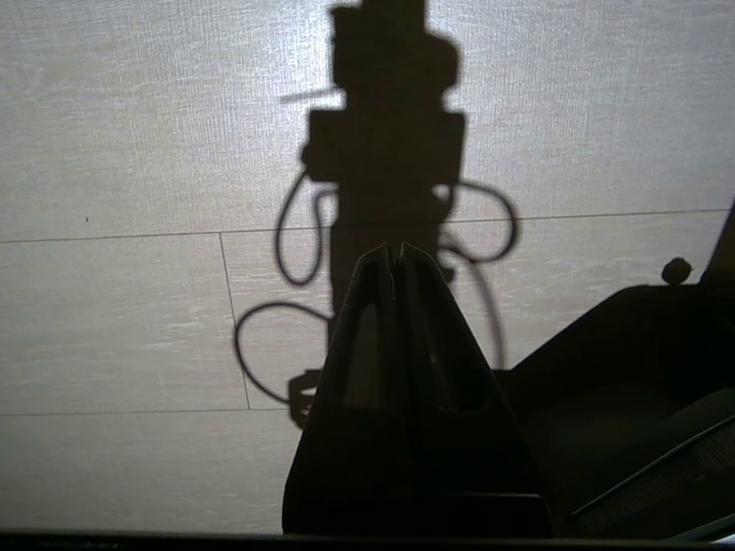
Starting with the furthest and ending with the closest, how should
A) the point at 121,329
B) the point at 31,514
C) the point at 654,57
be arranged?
the point at 31,514 > the point at 121,329 > the point at 654,57

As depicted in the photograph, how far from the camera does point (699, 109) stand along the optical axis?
40.6 centimetres

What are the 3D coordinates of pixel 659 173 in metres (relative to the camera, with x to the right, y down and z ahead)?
(0.245, -0.086, 0.426)

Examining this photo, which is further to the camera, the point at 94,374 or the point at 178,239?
the point at 94,374

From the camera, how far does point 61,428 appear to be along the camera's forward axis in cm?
52.4

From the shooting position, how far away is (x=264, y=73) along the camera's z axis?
38.8cm

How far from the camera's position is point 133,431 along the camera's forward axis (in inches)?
20.66

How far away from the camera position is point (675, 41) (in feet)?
1.266

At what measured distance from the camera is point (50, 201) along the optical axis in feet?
1.394

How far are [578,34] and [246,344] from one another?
1.274 ft

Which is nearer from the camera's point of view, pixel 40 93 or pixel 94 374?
pixel 40 93

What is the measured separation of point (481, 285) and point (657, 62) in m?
0.222

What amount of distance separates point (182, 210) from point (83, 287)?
130 millimetres

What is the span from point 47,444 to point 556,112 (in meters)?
0.614

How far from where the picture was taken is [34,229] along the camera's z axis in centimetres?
43.5

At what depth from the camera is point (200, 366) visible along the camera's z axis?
0.492 meters

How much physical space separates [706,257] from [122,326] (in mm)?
549

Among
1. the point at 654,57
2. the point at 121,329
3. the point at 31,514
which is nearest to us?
the point at 654,57

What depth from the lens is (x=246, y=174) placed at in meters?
0.419

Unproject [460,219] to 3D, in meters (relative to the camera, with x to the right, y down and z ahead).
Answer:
(0.080, -0.049, 0.438)

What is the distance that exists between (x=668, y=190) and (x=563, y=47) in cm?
15.5

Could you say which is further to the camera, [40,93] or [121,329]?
[121,329]

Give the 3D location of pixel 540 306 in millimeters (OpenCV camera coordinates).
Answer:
(162, 29, 473)
